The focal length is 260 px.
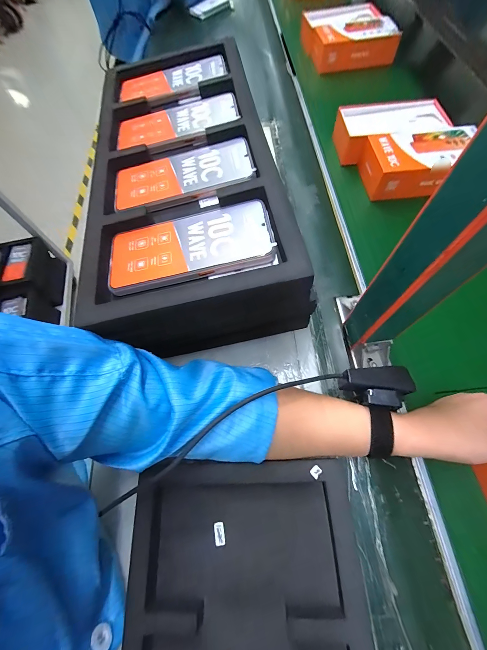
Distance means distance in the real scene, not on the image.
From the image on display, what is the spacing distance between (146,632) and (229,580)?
0.264 feet

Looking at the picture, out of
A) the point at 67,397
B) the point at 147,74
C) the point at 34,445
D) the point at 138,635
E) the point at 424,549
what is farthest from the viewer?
the point at 147,74

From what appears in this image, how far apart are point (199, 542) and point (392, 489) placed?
21.6cm

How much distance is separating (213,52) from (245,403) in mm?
538

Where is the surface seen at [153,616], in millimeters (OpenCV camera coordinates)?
(-82, 267, 240)

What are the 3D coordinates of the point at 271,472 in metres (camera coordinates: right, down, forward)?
(0.029, 0.157, 0.277)

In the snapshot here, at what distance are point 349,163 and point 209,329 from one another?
457 millimetres

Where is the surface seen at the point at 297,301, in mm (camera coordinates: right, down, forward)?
(56, -25, 271)

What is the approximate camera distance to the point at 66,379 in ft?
0.663

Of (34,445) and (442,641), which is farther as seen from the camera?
(442,641)

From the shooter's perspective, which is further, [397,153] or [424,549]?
[397,153]

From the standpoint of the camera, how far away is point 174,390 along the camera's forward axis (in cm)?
24.1

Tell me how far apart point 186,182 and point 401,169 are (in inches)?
14.00

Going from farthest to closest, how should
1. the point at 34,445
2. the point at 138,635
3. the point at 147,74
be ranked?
the point at 147,74, the point at 138,635, the point at 34,445

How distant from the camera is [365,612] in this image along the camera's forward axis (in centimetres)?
22.1

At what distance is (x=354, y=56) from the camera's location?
2.105 ft

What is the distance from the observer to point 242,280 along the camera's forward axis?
0.748 feet

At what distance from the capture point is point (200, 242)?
0.267m

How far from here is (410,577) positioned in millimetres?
258

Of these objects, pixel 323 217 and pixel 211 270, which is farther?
pixel 323 217

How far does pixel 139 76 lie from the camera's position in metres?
0.436

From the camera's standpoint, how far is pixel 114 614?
259mm

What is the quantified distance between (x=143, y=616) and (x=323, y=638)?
0.528ft
